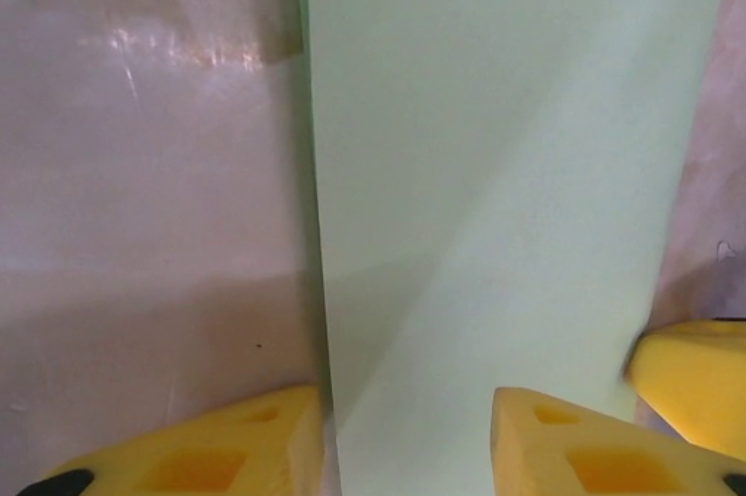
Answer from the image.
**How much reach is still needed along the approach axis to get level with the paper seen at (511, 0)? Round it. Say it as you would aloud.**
Three centimetres.

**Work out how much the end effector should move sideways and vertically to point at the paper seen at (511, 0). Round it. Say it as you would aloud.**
Two centimetres to the right, then six centimetres up.

